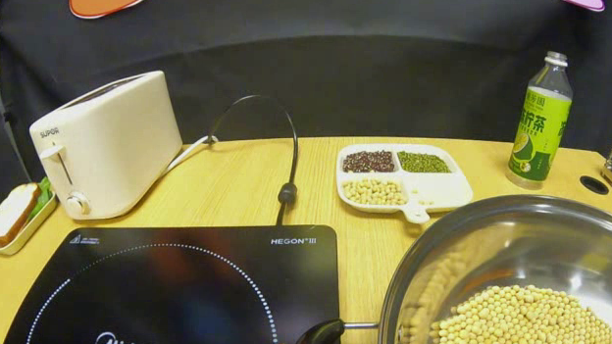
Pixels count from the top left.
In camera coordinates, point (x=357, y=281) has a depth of 23 centimeters.
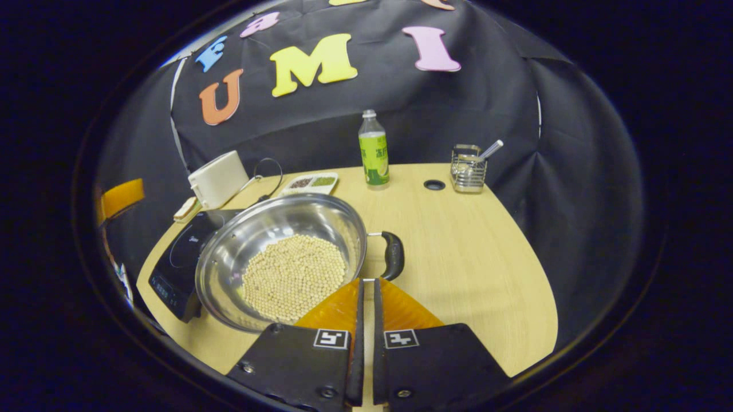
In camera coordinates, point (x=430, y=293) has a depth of 21 centimeters.
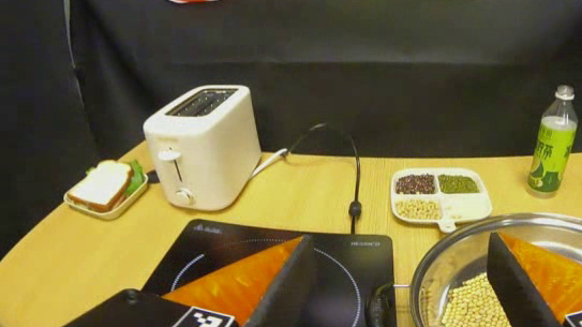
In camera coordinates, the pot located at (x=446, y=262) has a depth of 31 centimeters.
